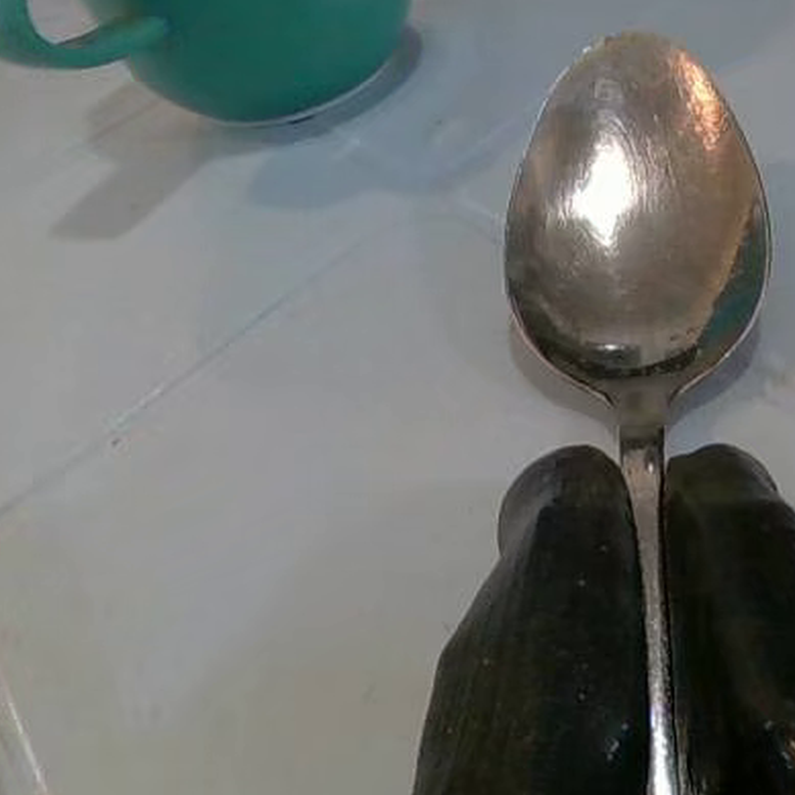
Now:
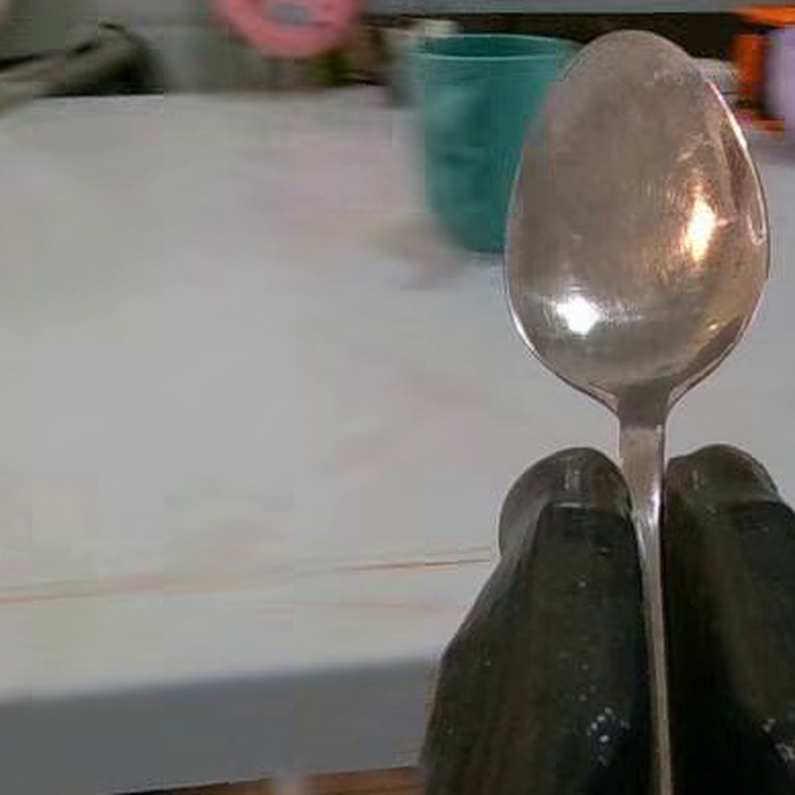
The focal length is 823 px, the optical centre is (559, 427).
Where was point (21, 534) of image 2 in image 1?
out of view
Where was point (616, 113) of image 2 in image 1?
moved
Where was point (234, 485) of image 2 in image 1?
out of view
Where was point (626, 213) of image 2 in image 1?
moved
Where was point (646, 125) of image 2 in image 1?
moved
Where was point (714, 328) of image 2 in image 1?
moved
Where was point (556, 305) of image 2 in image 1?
moved
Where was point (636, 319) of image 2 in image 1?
moved
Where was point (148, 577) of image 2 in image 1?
out of view
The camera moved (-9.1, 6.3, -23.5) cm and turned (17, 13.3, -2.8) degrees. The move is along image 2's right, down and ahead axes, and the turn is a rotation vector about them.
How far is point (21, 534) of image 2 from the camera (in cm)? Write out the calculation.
Match in image 1: out of view, so can't triangulate
Estimated depth ≈ 22.8 cm
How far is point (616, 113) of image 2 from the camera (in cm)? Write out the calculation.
Match in image 1: it moved, so can't triangulate
Estimated depth ≈ 12.4 cm
